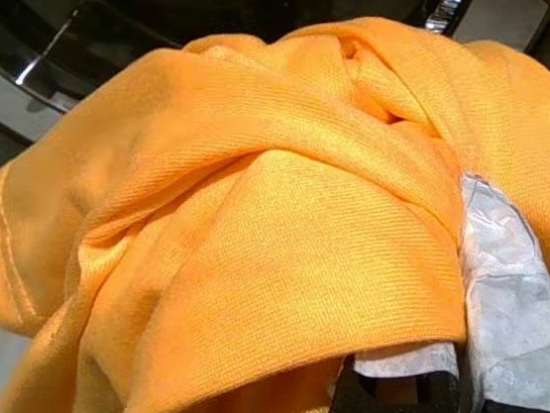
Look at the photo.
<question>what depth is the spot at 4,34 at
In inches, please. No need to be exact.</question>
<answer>21 in.</answer>
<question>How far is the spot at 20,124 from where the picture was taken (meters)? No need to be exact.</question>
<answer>0.59 m.</answer>
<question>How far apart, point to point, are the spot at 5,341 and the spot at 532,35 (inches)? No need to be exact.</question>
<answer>28 in.</answer>
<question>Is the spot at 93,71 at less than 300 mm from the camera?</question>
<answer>No.</answer>
